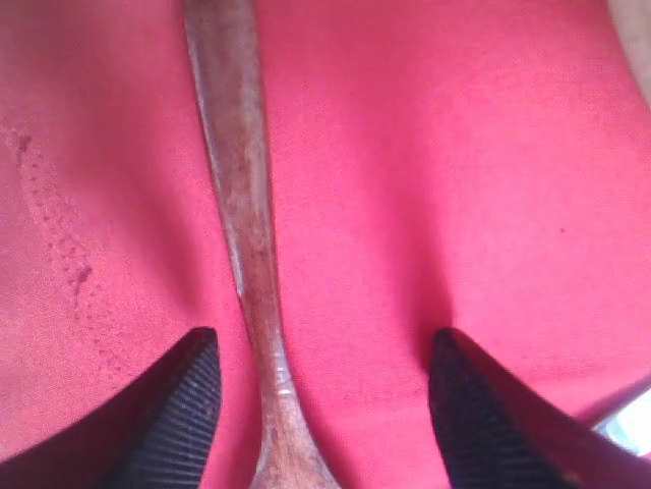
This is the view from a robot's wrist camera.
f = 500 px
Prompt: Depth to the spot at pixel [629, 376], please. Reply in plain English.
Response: By my estimate, the spot at pixel [629, 376] is 12.0cm from the camera.

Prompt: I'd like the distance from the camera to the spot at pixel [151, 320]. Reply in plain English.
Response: The spot at pixel [151, 320] is at a depth of 13.2cm.

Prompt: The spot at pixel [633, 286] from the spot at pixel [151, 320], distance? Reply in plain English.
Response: The estimated distance from the spot at pixel [151, 320] to the spot at pixel [633, 286] is 11.7cm.

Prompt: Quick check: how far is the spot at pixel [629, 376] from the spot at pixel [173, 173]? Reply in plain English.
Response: The spot at pixel [173, 173] lies at a distance from the spot at pixel [629, 376] of about 11.8cm.

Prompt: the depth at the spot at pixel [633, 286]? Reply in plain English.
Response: By my estimate, the spot at pixel [633, 286] is 11.4cm from the camera.

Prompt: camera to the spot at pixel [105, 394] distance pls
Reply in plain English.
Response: By my estimate, the spot at pixel [105, 394] is 14.0cm from the camera.

